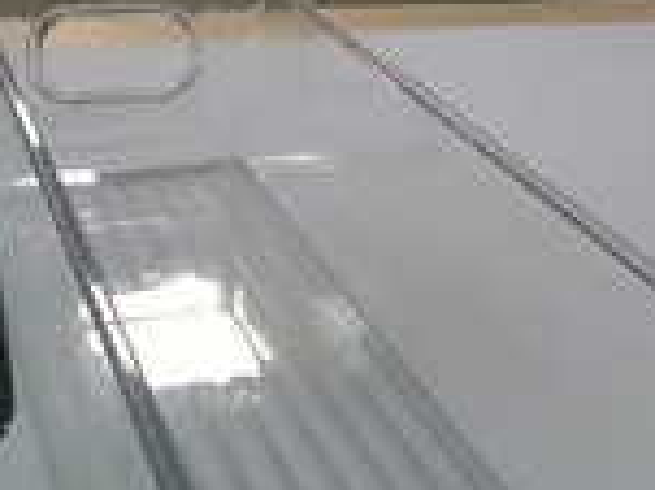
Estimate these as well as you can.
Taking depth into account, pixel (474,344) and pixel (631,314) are 6 centimetres apart.
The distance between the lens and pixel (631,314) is 17 centimetres.
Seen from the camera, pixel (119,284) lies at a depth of 27 centimetres.
